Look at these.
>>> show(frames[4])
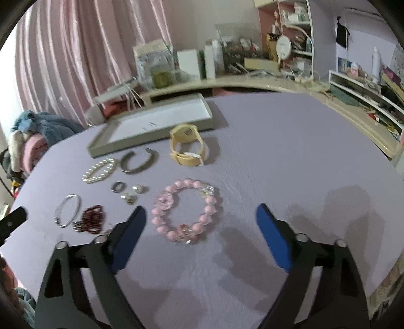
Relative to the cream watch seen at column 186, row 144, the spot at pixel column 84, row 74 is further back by 17.8 inches.
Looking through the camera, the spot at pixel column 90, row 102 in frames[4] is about 35.5 inches away.
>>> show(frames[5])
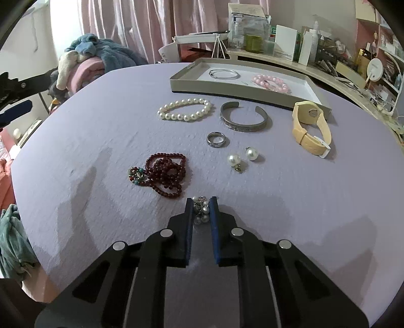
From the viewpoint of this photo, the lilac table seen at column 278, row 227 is 4.4 inches away.
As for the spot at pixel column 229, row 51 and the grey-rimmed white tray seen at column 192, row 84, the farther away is the spot at pixel column 229, row 51.
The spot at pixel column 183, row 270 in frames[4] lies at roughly 4.9 inches from the camera.
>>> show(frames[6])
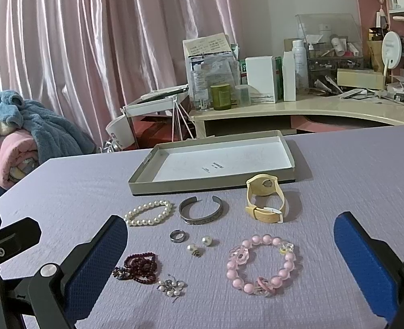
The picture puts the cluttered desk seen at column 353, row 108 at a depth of 28.7 inches.
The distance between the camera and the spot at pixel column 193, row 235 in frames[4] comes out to 6.0 inches.
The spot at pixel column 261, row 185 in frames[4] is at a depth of 7.5 inches.
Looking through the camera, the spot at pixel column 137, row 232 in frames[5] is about 4.5 inches away.
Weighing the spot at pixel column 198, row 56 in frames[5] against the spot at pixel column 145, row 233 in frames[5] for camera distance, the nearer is the spot at pixel column 145, row 233 in frames[5].
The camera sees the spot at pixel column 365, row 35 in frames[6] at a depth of 38.7 inches.
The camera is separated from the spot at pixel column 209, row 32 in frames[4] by 32.3 inches.
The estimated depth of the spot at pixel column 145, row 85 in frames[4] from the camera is 28.6 inches.
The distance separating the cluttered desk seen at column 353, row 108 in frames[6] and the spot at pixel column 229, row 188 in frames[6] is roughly 24.1 inches.
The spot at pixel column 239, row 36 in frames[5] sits 21.3 inches from the camera.
